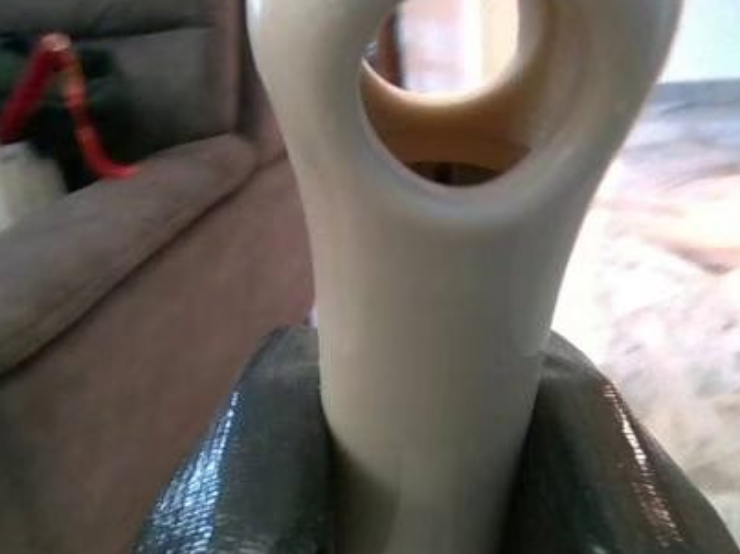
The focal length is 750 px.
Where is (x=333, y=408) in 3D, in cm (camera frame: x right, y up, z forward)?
(-0.3, -1.2, 7.0)

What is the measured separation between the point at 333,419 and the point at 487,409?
0.01 metres

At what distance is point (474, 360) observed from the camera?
0.06m

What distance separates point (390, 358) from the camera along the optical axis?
2.48 inches

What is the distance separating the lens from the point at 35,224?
931 mm

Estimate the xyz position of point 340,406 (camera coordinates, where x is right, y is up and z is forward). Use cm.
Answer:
(-0.3, -1.2, 6.9)

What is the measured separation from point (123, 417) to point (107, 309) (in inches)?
5.89

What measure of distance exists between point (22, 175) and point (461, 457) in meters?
1.17

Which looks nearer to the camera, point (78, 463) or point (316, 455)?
point (316, 455)

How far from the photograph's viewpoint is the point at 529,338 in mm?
65

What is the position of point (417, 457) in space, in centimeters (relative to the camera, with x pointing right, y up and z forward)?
(0.4, -1.7, 6.8)

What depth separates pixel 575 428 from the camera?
7.0 centimetres

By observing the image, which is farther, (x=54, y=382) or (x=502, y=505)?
(x=54, y=382)

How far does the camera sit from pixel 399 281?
0.06 meters

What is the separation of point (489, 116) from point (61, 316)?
2.783 ft

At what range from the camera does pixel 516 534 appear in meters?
0.08

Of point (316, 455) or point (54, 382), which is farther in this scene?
point (54, 382)

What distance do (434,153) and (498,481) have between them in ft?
0.11

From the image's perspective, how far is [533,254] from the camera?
6.1 centimetres

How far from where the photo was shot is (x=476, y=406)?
6.5cm

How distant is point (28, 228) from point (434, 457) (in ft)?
3.18
